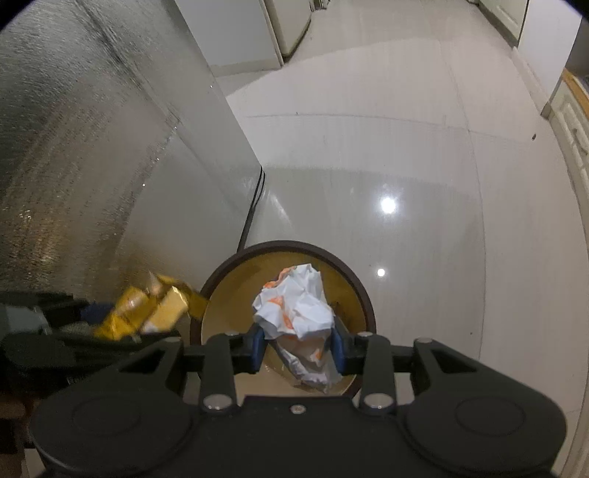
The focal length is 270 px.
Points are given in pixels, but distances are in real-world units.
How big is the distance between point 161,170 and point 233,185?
0.232 meters

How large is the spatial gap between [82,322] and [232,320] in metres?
0.288

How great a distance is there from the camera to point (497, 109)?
670 millimetres

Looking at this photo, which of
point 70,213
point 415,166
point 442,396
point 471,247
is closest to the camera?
point 442,396

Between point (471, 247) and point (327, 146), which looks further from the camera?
point (327, 146)

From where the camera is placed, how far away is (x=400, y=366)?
0.088 m

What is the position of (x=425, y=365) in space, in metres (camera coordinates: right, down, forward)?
(0.037, 0.033, 0.072)

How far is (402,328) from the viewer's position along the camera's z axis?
1.766 ft

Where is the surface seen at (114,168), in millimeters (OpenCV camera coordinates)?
(-227, -106, 265)

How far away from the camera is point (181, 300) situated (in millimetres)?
207

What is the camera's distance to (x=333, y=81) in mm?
823

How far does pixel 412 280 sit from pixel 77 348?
58.8 centimetres

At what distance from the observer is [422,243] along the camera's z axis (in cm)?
58.8

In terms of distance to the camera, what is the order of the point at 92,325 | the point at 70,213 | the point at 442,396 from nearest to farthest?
the point at 442,396 → the point at 92,325 → the point at 70,213

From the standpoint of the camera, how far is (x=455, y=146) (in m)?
0.653

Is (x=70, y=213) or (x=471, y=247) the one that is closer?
(x=70, y=213)

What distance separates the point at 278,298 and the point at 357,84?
36.52 inches

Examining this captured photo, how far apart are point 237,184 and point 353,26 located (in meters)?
1.096

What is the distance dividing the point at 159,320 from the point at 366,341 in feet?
0.547

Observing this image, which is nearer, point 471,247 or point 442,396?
point 442,396

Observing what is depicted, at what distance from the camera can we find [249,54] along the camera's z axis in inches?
33.74

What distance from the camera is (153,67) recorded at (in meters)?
0.270

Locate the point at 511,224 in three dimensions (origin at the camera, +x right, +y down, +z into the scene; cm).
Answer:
(54.0, -8.0, 55.2)
